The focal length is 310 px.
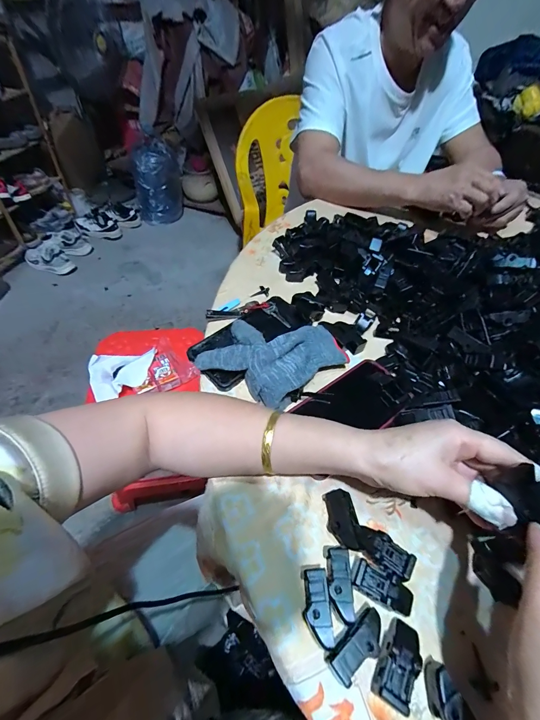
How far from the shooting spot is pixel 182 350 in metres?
0.808

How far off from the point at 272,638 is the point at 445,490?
171 millimetres

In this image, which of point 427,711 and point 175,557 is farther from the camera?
point 175,557

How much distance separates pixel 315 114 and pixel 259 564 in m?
0.882

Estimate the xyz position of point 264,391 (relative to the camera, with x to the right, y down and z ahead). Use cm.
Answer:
(-0.6, 3.5, 34.8)

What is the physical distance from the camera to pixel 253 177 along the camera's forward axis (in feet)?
6.444

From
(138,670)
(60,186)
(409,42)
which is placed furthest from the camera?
(60,186)

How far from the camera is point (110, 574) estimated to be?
0.429 metres

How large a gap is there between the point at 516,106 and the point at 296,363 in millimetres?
2251

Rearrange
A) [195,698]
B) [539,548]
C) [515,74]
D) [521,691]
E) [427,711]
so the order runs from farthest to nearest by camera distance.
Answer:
[515,74] → [195,698] → [427,711] → [539,548] → [521,691]

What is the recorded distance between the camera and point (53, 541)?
207 millimetres

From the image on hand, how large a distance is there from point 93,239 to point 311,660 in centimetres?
228.3

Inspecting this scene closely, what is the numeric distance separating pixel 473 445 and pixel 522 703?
13.6 centimetres

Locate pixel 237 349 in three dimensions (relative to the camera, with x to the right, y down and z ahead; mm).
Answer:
(-38, -12, 368)

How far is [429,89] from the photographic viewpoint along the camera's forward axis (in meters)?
0.777

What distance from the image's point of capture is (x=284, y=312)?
44.2 centimetres

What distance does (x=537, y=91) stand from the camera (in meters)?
1.640

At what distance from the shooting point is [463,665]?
23.5cm

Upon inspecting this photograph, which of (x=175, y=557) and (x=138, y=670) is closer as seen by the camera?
(x=138, y=670)

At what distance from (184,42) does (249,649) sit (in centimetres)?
307.6

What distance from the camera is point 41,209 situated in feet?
6.041

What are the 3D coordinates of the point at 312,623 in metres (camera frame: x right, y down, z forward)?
(0.031, 0.193, 0.229)

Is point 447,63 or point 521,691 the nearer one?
point 521,691
